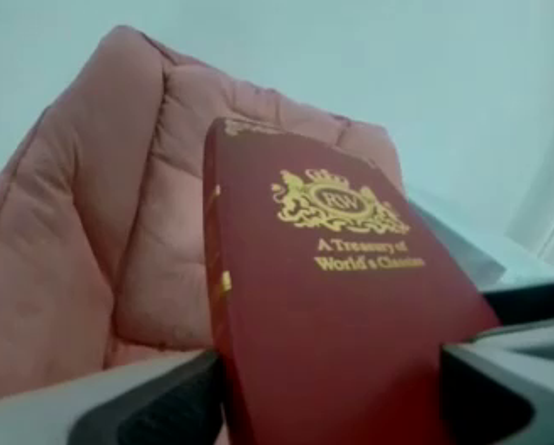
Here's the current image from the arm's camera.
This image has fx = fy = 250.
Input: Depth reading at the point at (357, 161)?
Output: The camera is separated from the point at (357, 161) by 8.7 inches.
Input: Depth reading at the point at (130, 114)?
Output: The camera is separated from the point at (130, 114) by 15.4 inches.
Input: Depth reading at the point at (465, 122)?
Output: The camera is separated from the point at (465, 122) by 36.4 inches.
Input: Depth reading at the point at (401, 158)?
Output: The camera is separated from the point at (401, 158) by 36.8 inches.
